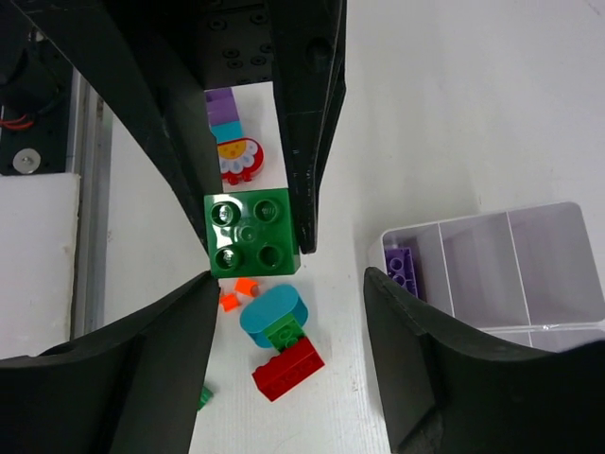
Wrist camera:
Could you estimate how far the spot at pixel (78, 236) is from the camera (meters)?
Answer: Depth: 0.406 m.
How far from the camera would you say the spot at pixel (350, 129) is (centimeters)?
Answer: About 44.2 cm from the camera.
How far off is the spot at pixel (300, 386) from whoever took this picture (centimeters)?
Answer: Its depth is about 37.8 cm.
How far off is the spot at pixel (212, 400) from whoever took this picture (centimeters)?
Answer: I'd say 37.3 cm.
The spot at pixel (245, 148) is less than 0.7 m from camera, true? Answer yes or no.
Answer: Yes.
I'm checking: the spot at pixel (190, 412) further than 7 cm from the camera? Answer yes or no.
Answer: Yes.
